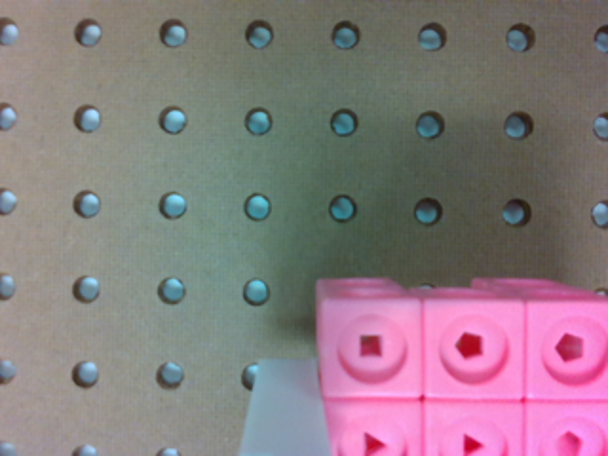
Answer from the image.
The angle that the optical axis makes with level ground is 88°.
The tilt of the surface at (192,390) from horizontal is 0°.
